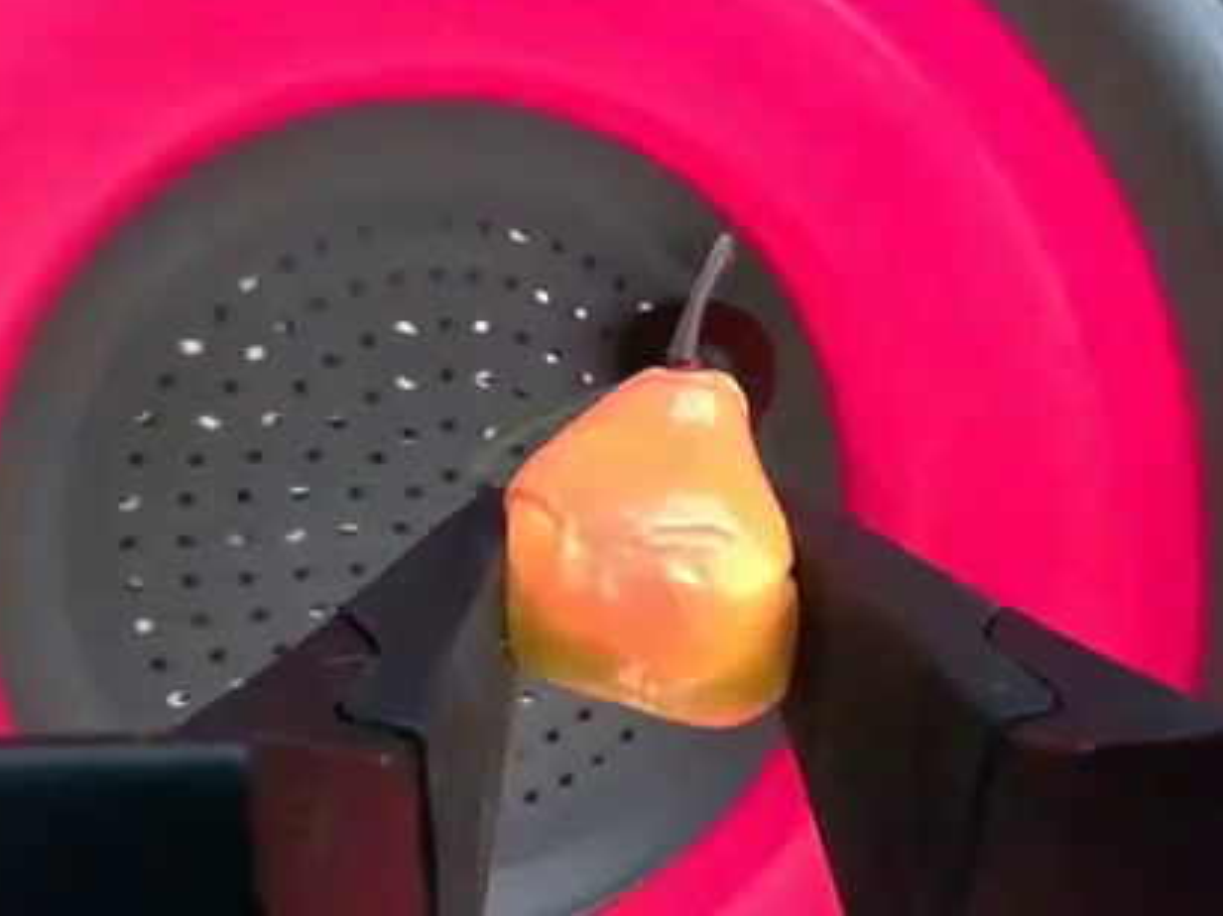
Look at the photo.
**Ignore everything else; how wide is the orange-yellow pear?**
2.7cm

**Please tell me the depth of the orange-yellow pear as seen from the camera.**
8.9cm

